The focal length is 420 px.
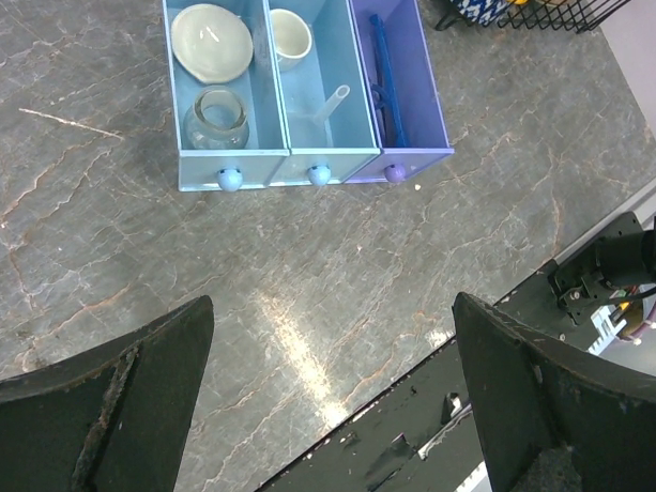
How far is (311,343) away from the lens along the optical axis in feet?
1.17

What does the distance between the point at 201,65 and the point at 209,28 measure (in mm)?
32

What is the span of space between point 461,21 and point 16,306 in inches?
21.26

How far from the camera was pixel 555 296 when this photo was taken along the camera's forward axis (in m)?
0.48

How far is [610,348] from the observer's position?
50.6 centimetres

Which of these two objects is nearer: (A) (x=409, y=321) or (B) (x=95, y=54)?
(B) (x=95, y=54)

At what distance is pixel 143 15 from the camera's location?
0.35 metres

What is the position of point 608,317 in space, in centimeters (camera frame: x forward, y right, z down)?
(51.3, 35.4, 9.0)

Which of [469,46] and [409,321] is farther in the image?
[469,46]

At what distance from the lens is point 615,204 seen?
1.854 ft

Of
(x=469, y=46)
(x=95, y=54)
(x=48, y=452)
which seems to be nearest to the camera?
(x=48, y=452)

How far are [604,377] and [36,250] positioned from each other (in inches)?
13.23

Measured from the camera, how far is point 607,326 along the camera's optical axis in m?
0.51

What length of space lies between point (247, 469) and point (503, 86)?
1.665 ft

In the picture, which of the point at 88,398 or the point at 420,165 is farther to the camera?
the point at 420,165

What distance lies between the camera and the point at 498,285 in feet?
1.49

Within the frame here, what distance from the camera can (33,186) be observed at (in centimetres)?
30.1

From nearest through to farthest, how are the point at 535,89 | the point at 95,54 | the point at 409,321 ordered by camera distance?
the point at 95,54 → the point at 409,321 → the point at 535,89

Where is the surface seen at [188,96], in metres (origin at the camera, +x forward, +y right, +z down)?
(0.353, -0.117, -0.125)

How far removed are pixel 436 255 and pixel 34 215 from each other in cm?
34.5

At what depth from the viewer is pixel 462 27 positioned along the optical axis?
51.0 centimetres

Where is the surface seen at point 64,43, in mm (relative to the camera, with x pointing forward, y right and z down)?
(327, -204, -157)

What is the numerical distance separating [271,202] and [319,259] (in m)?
0.07
